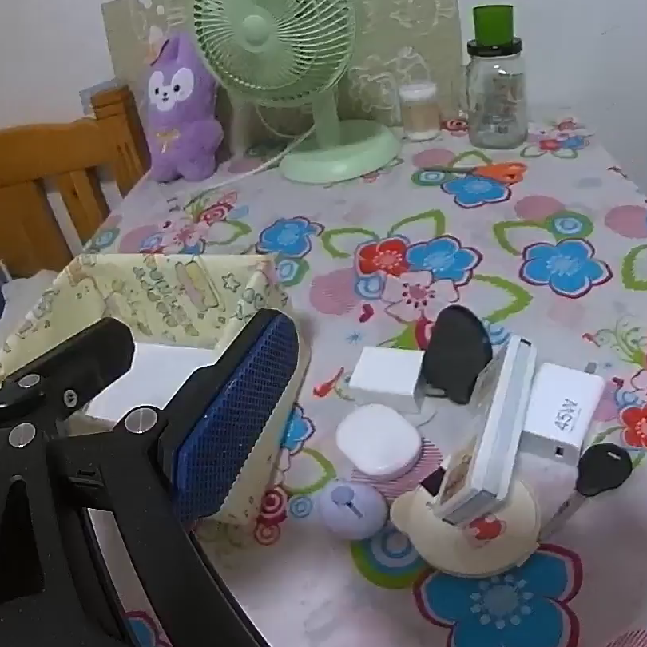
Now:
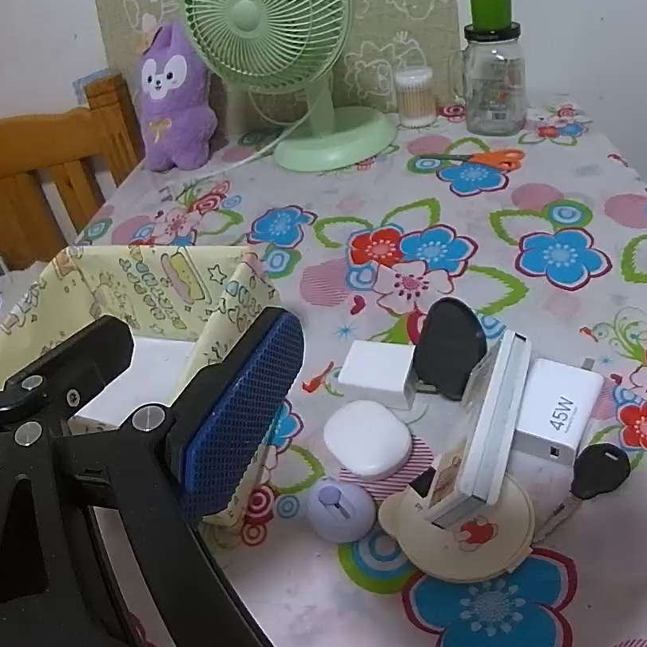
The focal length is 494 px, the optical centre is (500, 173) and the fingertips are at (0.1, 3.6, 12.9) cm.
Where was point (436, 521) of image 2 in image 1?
[447, 518]
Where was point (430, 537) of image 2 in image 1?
[441, 534]
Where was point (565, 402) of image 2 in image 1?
[569, 404]
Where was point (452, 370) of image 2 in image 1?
[459, 374]
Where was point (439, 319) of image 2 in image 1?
[446, 326]
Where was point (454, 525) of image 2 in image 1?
[464, 521]
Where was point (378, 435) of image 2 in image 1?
[389, 437]
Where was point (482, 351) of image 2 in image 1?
[489, 356]
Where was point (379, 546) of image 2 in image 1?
[390, 543]
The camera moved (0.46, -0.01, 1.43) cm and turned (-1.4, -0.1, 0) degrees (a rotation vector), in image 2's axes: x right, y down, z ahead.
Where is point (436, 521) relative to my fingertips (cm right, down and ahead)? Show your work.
Match in image 1: (447, 518)
Lens distortion: too large to triangulate
Estimated depth ≈ 19.8 cm
Right of the camera ≈ -3.2 cm
Down from the camera ≈ 17.2 cm
From the fingertips = (right, down, depth) - fingertips = (-3.2, 17.2, 19.8) - (0.1, 3.6, 12.9) = (-3.3, 13.6, 6.9) cm
Between the fingers? no
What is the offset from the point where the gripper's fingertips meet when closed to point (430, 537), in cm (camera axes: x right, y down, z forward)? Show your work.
Match in image 1: (441, 534)
Lens distortion: too large to triangulate
Estimated depth ≈ 20.4 cm
Right of the camera ≈ -3.6 cm
Down from the camera ≈ 19.0 cm
From the fingertips = (right, down, depth) - fingertips = (-3.6, 19.0, 20.4) - (0.1, 3.6, 12.9) = (-3.7, 15.4, 7.5) cm
Between the fingers? no
